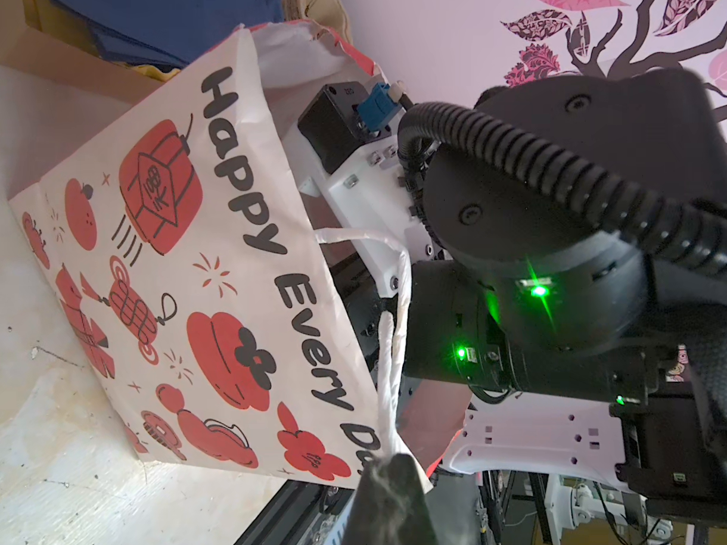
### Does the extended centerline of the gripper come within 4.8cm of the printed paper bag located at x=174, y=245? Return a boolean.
False

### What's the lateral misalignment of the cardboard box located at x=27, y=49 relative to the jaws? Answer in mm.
It's 242mm left.

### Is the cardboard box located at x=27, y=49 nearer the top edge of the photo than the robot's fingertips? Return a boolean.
True.

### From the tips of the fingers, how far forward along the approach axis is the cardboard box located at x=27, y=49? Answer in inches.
Approximately 9.7in.

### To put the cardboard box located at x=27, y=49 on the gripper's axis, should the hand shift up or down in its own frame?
Shift up.

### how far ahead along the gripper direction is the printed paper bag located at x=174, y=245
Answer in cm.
Roughly 10.7cm ahead of the tips.

